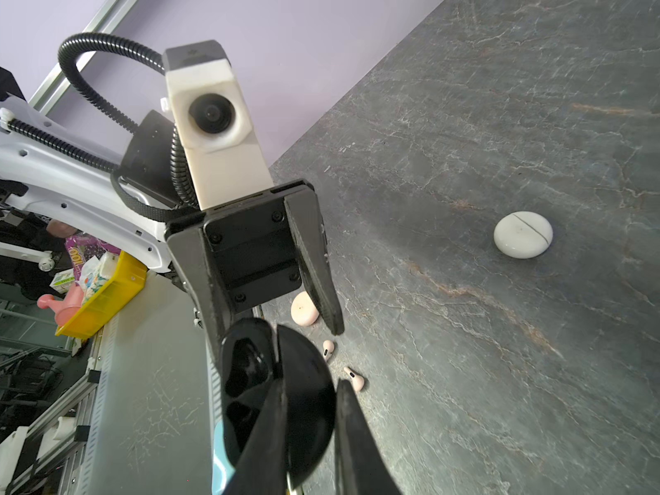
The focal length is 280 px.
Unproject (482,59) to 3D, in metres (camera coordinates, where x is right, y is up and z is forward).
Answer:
(0.246, 0.286, 0.469)

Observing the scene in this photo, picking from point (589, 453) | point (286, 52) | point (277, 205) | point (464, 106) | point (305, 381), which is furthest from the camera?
point (286, 52)

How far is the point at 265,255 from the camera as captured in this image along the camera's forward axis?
17.2cm

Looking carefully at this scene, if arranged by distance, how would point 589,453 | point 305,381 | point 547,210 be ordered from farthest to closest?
point 547,210 → point 589,453 → point 305,381

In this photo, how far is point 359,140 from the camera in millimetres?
538

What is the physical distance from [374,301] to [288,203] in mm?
252

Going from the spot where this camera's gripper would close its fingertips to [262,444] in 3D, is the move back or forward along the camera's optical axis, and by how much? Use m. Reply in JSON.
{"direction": "back", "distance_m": 0.030}

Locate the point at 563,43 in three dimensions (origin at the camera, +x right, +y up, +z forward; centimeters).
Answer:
(32.0, 26.3, 40.6)

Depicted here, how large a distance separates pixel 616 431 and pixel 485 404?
0.09 metres

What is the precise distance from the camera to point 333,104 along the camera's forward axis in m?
0.69

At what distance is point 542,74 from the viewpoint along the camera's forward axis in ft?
1.32

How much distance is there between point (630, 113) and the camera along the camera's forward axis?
0.33 meters

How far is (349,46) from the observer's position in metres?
0.63

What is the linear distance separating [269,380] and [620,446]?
0.950 feet

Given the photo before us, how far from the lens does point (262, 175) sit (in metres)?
0.17

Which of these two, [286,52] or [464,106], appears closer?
[464,106]

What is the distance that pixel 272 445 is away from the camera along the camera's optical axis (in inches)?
2.66

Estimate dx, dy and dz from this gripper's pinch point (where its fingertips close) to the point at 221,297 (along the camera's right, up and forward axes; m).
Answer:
(-0.052, 0.023, 0.052)

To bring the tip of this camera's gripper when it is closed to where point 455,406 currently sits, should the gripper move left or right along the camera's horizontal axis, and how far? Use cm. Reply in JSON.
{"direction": "right", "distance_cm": 13.0}

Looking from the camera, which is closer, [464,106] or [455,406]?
[455,406]

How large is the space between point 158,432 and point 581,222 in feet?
2.21

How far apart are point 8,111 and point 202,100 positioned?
10.64 inches

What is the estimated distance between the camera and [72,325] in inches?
28.22

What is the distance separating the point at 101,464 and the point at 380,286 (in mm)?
634

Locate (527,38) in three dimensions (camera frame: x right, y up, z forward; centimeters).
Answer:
(29.7, 29.6, 44.1)

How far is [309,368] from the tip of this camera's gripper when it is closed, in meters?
0.009

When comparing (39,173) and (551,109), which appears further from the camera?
(551,109)
